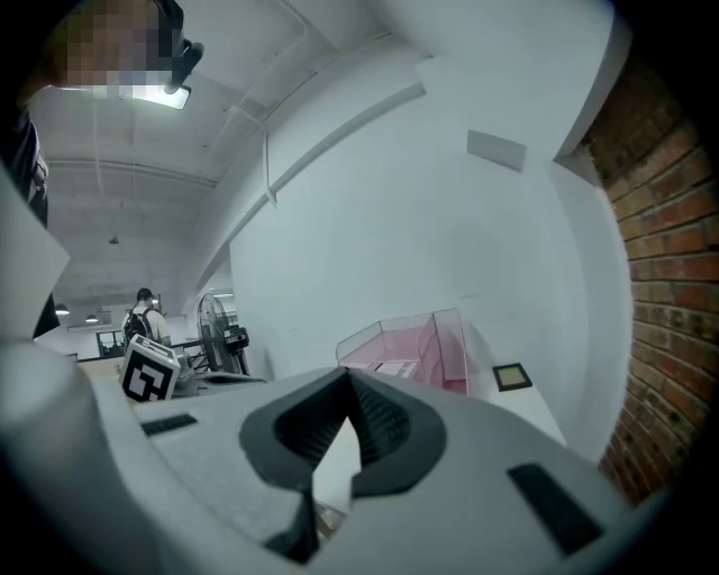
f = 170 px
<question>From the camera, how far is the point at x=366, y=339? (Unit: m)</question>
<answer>0.586 m</answer>
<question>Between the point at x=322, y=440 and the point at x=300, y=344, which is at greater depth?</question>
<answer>The point at x=300, y=344</answer>
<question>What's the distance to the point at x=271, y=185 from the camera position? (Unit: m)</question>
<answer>1.084 m</answer>
